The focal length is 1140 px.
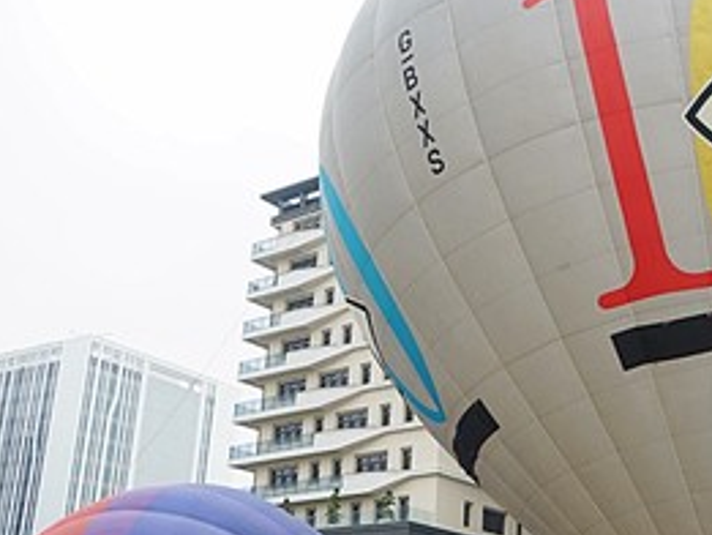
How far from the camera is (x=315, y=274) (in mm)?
61594

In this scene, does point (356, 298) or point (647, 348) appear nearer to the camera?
point (647, 348)

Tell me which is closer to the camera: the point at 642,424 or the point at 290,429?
the point at 642,424

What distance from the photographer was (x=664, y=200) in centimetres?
996

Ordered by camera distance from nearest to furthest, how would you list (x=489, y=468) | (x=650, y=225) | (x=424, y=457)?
1. (x=650, y=225)
2. (x=489, y=468)
3. (x=424, y=457)

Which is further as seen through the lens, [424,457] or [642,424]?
[424,457]

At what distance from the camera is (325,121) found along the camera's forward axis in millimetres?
13417

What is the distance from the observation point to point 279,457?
57940 mm

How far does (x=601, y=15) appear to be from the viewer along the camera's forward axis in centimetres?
1048

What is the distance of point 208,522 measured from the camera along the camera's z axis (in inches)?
694

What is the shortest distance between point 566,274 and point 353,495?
44.4 metres

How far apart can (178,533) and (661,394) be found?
936 cm

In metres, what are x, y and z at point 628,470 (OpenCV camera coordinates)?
(2.52, 1.88, 10.26)

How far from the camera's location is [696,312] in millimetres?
9852

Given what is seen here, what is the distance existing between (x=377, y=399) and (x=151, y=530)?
3881cm

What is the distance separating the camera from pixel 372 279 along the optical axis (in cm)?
1233

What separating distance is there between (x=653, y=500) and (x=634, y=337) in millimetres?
1554

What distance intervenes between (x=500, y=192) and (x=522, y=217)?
342 mm

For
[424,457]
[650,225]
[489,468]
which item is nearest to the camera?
[650,225]

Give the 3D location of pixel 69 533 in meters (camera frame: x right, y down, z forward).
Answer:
(-4.25, 4.02, 17.78)

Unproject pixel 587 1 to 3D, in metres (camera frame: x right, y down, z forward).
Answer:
(2.16, -2.48, 10.59)

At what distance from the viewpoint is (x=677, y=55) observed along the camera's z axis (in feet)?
33.1

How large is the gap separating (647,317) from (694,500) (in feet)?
5.68
